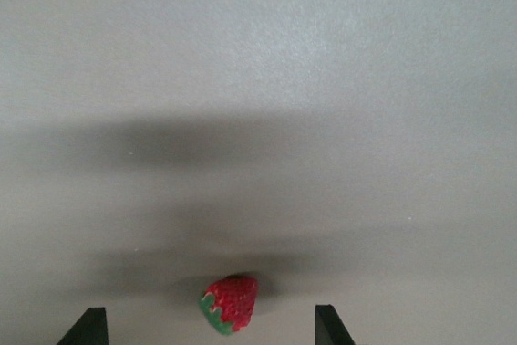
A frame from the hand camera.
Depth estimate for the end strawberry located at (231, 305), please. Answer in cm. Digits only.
20.3
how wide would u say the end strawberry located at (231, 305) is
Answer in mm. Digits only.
36
